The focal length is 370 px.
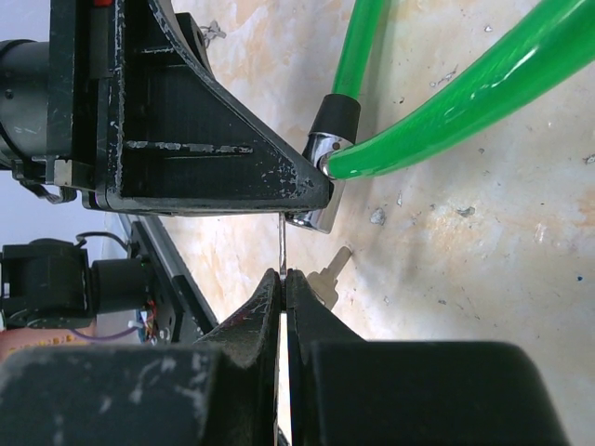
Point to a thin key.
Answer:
(281, 242)

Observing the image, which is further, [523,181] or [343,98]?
[343,98]

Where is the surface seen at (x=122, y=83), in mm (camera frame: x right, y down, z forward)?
(-64, -53, 133)

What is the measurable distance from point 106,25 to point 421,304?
169mm

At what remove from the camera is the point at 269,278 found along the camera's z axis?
12.9 cm

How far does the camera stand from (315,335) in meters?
0.08

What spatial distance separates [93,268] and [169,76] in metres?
0.33

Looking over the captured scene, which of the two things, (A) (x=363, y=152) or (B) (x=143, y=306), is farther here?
(B) (x=143, y=306)

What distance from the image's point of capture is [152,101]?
0.14m

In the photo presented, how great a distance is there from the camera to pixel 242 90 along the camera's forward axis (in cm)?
27.3

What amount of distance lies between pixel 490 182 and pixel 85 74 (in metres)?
0.15

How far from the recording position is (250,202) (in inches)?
5.56

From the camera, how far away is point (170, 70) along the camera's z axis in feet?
0.48

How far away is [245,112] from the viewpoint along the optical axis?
0.14m

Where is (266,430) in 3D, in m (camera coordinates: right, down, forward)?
(-0.005, 0.036, 0.064)

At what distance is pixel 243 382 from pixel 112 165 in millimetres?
115

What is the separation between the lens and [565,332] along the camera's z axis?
0.372 ft

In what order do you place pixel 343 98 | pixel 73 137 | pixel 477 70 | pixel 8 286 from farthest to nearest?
1. pixel 8 286
2. pixel 343 98
3. pixel 73 137
4. pixel 477 70

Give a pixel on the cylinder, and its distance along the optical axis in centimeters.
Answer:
(321,218), 15.2 centimeters
